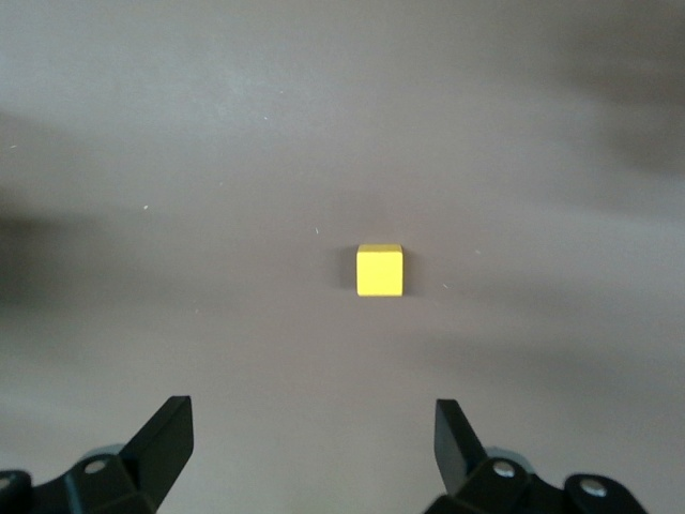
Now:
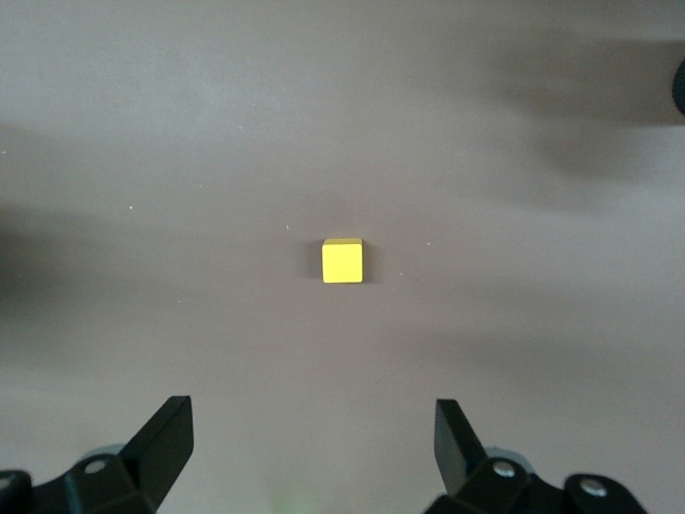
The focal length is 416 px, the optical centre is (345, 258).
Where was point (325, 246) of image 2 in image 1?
[361, 254]
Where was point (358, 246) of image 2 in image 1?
[398, 255]
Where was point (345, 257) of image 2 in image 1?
[382, 266]
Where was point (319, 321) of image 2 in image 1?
[350, 337]
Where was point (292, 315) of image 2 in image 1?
[320, 329]
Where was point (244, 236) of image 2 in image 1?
[268, 240]
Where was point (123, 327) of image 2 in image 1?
[135, 337]
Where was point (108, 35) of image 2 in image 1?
[123, 16]
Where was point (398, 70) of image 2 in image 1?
[448, 51]
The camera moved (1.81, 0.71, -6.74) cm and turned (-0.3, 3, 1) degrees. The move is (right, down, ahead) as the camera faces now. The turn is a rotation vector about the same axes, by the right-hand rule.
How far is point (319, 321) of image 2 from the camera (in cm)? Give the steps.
Same point in image 1: (350, 337)
Lens distortion: small
Without the rotation = (350, 337) rotated by (0.3, -3, -1) degrees = (330, 335)
Shift in y = 335 − 321 = 14 px
Pixels from centre = 335 − 258 = 77 px
Depth = (focal length × move down − pixels from centre × move ahead) / shift = (416 × 0.71 − 77 × (-6.74)) / 14 = (295.36 − (-518.98)) / 14 = 814.34 / 14 = 58.2 cm
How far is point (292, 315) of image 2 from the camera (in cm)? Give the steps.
Same point in image 1: (320, 329)
Lens distortion: small
Without the rotation = (320, 329) rotated by (0.3, -3, -1) degrees = (299, 328)
Shift in y = 328 − 315 = 13 px
Pixels from centre = 328 − 258 = 70 px
Depth = (focal length × move down − pixels from centre × move ahead) / shift = (416 × 0.71 − 70 × (-6.74)) / 13 = (295.36 − (-471.8)) / 13 = 767.16 / 13 = 59.0 cm
